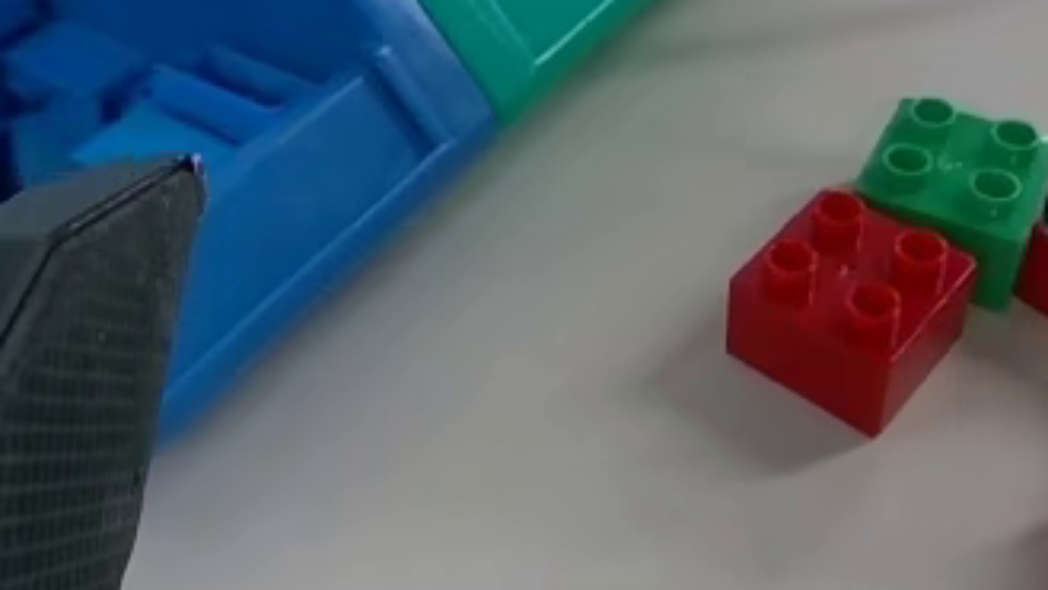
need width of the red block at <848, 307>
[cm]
3.5 cm
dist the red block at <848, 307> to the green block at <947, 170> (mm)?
43 mm
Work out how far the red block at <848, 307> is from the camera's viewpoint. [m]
0.208 m
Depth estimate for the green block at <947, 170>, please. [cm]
23.5 cm
